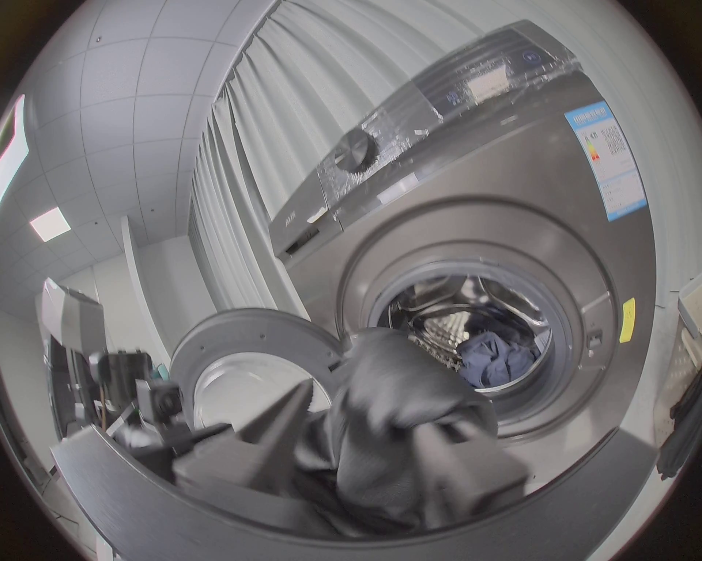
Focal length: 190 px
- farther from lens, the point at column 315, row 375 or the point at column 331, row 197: the point at column 315, row 375
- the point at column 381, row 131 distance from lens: 0.194 m
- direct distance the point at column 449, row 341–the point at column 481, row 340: 0.140 m
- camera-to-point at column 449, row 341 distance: 0.567 m
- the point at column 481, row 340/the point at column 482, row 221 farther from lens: the point at column 481, row 340
